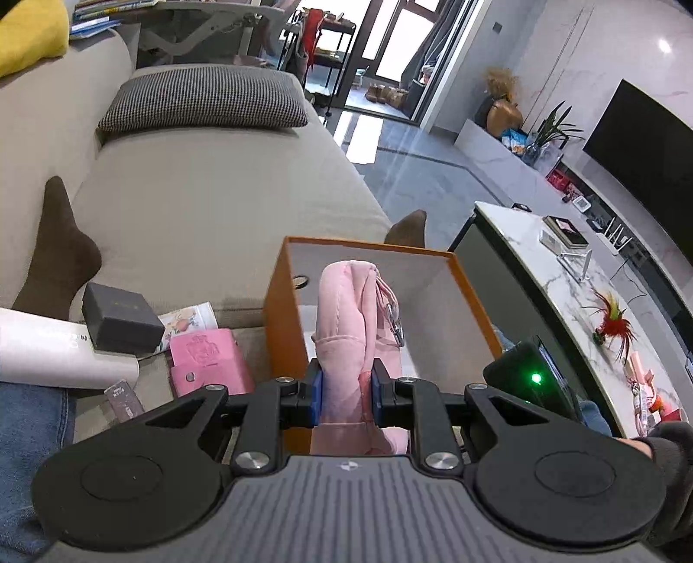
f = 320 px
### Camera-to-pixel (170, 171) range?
Looks like 51.5cm.

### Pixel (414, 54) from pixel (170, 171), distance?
368.8cm

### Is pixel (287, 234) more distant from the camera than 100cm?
No.

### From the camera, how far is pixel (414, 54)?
Approximately 298.8cm.

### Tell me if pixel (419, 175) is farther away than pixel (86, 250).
Yes.

